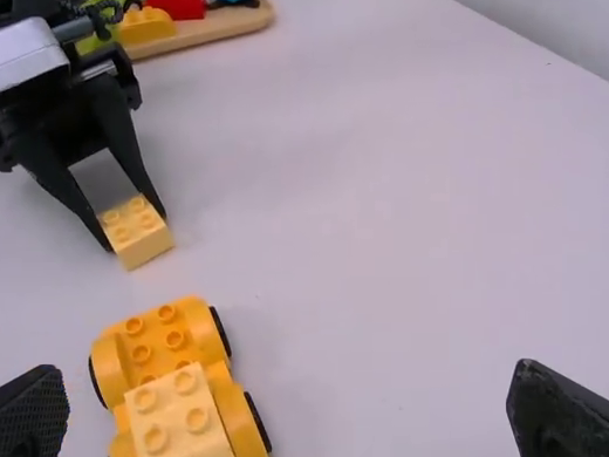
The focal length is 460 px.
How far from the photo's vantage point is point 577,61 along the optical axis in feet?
1.430

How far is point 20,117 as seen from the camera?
0.799 feet

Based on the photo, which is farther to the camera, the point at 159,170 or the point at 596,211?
the point at 159,170

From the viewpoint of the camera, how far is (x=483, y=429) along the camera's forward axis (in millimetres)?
205

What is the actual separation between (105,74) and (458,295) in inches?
9.40

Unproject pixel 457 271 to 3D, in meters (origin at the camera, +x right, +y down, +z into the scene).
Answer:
(0.086, 0.024, 0.263)

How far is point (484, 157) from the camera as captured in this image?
0.329 m

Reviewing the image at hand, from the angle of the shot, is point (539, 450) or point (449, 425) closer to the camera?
point (539, 450)

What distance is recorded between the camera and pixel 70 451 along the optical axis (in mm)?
200

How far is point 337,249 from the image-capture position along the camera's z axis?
0.276 m

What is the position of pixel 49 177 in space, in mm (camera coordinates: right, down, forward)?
(-143, -29, 249)

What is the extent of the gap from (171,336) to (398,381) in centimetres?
10.9

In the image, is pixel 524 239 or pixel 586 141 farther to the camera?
pixel 586 141

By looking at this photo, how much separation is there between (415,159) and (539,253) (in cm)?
10.4

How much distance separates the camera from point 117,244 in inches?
10.15

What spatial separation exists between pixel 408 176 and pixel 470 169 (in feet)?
0.143

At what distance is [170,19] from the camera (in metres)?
0.464

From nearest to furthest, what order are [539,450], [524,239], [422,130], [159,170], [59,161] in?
[539,450]
[59,161]
[524,239]
[159,170]
[422,130]

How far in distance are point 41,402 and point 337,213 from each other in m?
0.226

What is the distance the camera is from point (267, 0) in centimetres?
49.5

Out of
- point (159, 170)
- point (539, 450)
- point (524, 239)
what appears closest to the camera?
point (539, 450)

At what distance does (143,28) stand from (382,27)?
0.801ft

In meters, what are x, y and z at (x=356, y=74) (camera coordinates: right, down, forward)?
(0.046, -0.138, 0.411)
